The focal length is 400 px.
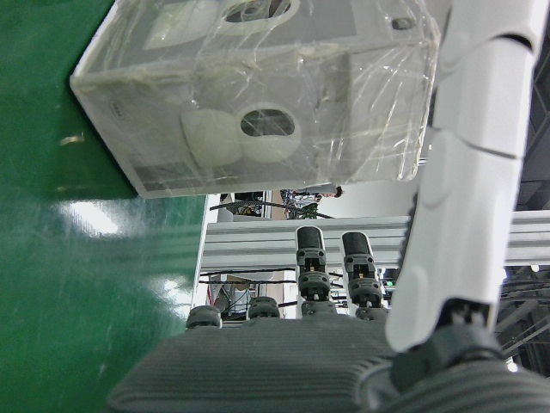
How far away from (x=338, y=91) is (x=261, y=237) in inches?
13.36

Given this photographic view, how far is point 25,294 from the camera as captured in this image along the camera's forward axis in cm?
14.7

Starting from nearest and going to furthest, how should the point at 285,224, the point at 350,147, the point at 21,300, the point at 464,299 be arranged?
the point at 464,299, the point at 21,300, the point at 350,147, the point at 285,224

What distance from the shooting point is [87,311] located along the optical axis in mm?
189

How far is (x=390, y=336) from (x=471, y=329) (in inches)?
0.75

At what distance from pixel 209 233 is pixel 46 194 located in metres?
0.36

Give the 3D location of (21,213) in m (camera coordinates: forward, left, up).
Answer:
(0.146, 0.094, -0.002)

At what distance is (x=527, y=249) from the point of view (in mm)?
537

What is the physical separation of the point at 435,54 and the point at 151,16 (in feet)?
0.47

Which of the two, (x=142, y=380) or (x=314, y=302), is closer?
(x=142, y=380)

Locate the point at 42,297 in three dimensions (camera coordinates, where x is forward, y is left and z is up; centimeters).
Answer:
(15.7, 9.3, -3.5)

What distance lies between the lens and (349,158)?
0.21 metres

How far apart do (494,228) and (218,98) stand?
140mm

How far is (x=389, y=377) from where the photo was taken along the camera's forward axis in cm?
9.9

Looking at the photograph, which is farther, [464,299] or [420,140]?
[420,140]

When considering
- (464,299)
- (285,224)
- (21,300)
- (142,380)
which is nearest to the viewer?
(464,299)

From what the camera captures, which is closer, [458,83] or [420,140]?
[458,83]

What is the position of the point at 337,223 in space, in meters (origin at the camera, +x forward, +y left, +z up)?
(0.505, -0.077, -0.017)

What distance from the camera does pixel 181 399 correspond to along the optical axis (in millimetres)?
103

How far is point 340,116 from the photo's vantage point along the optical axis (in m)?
0.19

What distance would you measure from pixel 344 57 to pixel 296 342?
11.9 centimetres

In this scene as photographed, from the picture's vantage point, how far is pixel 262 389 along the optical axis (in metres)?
0.10

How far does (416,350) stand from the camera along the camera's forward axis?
0.09m
